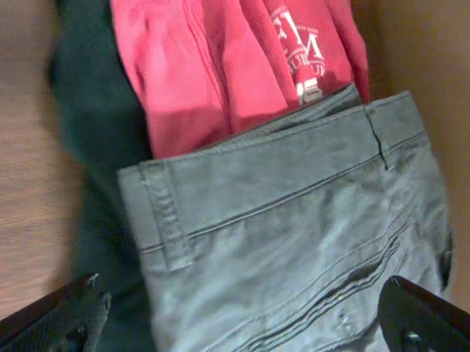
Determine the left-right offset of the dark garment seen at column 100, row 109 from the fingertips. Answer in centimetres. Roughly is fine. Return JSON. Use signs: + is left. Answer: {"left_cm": 8}
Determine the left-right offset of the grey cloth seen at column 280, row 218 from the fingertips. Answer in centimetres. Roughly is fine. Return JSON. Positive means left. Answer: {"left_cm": -2}
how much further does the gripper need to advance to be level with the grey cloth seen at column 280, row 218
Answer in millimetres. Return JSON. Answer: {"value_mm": 67}
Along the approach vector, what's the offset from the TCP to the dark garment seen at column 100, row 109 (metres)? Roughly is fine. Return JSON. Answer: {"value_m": 0.10}
